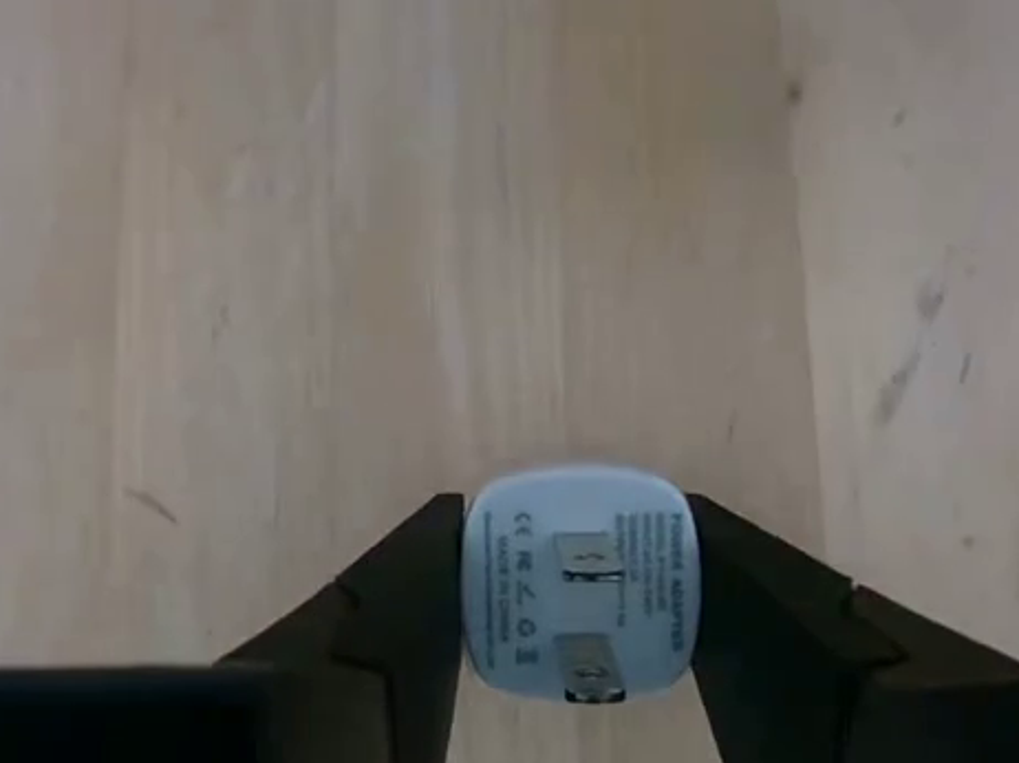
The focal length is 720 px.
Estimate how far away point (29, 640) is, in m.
0.143
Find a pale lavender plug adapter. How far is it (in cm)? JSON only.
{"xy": [581, 583], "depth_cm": 9.2}
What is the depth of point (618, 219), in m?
0.144
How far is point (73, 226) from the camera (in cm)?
15.4
